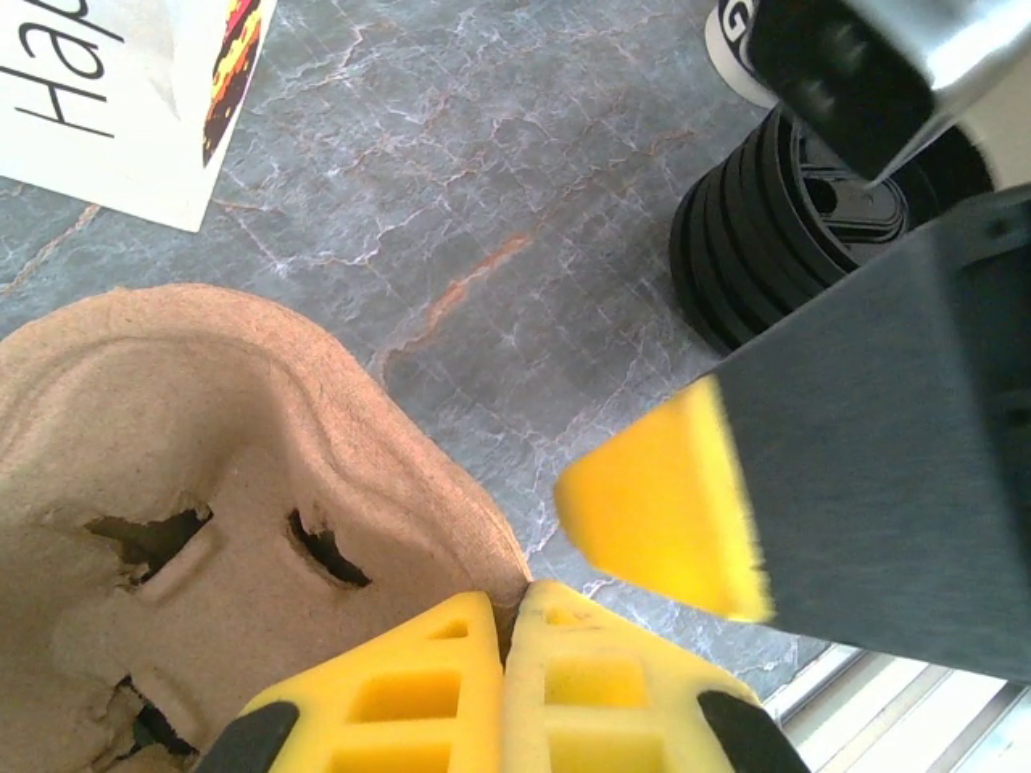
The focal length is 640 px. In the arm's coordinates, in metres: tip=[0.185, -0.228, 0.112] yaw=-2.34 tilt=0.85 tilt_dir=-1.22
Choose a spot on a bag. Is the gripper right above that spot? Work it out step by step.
Bag: at (123, 92)
Spot straight below the gripper: (363, 601)
Gap right in the picture ≈ -0.070 m
Gap up in the picture ≈ 0.106 m
Picture right, in the arm's axes = (cos(yaw), sin(yaw)) = (cos(-2.34), sin(-2.34)) = (-0.696, -0.718)
Picture up, in the arm's axes = (-sin(yaw), cos(yaw)) = (0.718, -0.696)
Move = gap right * picture right + gap up * picture up = -0.070 * (-0.696, -0.718) + 0.106 * (0.718, -0.696) = (0.125, -0.024) m
Goal = tip + move = (0.185, -0.228) + (0.125, -0.024) = (0.310, -0.252) m
Length of the move = sqrt(0.125^2 + (-0.024)^2) = 0.127 m
Lined up (within 0.02 m)? 0.127 >= 0.02, so no
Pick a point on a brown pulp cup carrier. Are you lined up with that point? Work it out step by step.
Brown pulp cup carrier: at (227, 511)
Spot straight below the gripper: (363, 601)
Gap right in the picture ≈ -0.040 m
Gap up in the picture ≈ 0.020 m
Picture right, in the arm's axes = (cos(yaw), sin(yaw)) = (cos(-2.34), sin(-2.34)) = (-0.696, -0.718)
Picture up, in the arm's axes = (-sin(yaw), cos(yaw)) = (0.718, -0.696)
Move = gap right * picture right + gap up * picture up = -0.040 * (-0.696, -0.718) + 0.020 * (0.718, -0.696) = (0.042, 0.015) m
Goal = tip + move = (0.185, -0.228) + (0.042, 0.015) = (0.227, -0.213) m
Length of the move = sqrt(0.042^2 + 0.015^2) = 0.045 m
Lined up (within 0.02 m)? 0.045 >= 0.02, so no
